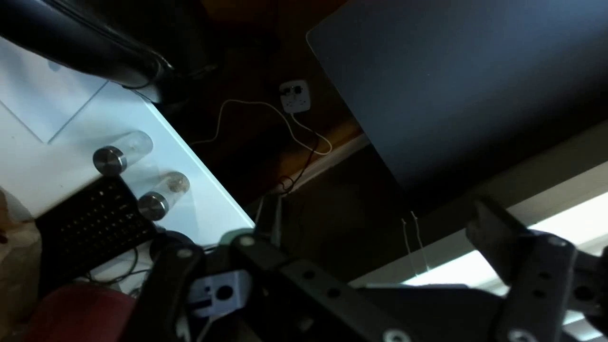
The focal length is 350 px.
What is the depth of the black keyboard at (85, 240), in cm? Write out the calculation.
Real span ≈ 13.9 cm
Opposite edges: (64, 200), (99, 265)
Apparent span = √((99 − 64)² + (265 − 200)²) = 74 px
Depth = focal length × real span / apparent span = 350 × 13.9 / 74 = 65.7 cm
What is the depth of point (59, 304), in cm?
43.5
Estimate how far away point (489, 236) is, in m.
0.143
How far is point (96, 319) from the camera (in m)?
0.415
